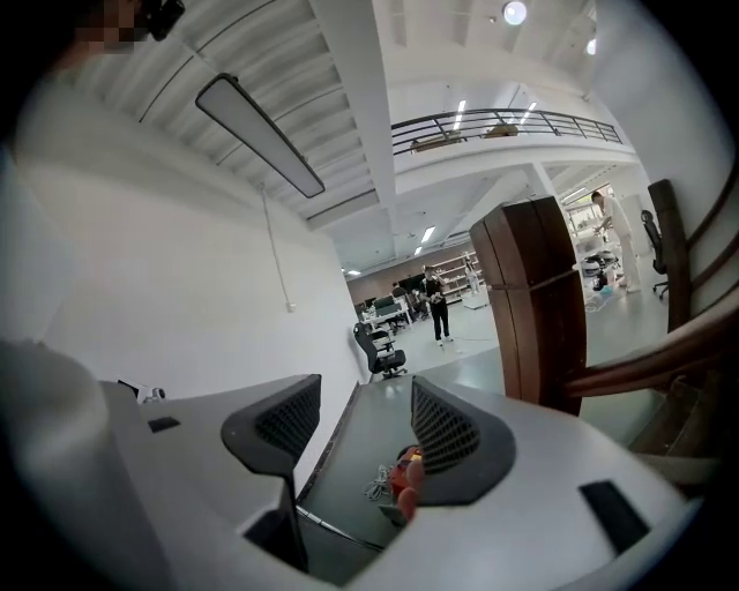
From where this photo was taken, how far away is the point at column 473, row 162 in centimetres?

191

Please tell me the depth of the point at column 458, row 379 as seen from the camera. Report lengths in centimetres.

173

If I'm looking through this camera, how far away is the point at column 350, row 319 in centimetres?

299

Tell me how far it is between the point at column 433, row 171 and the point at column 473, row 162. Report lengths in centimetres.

64

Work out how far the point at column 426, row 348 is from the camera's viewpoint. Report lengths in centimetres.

354

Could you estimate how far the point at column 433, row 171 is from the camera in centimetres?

203

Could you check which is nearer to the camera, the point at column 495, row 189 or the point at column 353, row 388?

point at column 353, row 388

